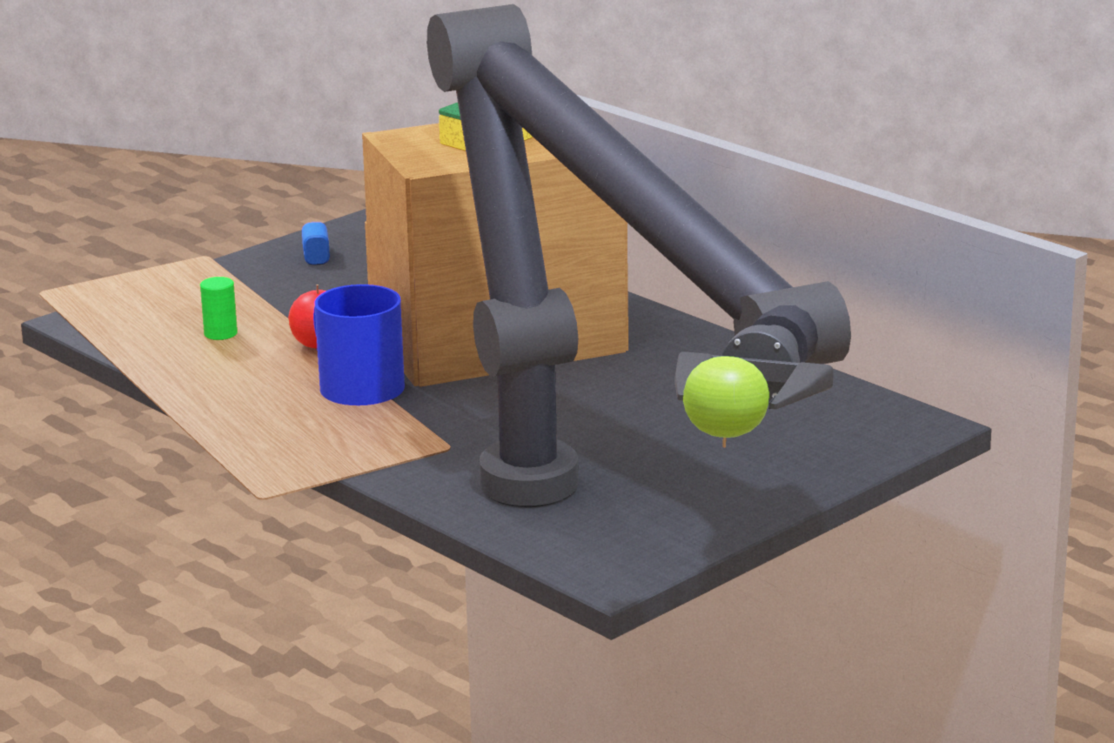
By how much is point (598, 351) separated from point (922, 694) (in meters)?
0.577

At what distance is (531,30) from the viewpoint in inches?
231.06

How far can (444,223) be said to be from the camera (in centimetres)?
274.3

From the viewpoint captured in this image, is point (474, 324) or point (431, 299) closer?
point (474, 324)

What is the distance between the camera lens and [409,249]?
9.004 feet

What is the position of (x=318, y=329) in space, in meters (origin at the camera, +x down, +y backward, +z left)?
(-0.044, -2.755, 0.251)

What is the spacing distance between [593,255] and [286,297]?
16.47 inches

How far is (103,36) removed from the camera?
6.207m

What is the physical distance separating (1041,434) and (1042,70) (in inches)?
113.73

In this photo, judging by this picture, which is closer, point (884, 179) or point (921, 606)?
point (921, 606)

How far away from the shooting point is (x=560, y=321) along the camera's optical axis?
2491 millimetres

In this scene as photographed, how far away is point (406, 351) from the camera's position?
2.819m

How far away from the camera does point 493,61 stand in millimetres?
2461

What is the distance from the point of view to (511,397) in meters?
2.519

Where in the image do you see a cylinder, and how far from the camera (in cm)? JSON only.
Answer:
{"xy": [218, 308], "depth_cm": 290.9}

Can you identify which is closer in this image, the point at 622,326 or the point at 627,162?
the point at 627,162

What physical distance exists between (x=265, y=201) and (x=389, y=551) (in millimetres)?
1737

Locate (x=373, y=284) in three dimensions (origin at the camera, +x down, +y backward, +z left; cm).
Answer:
(-9.6, -290.3, 20.3)
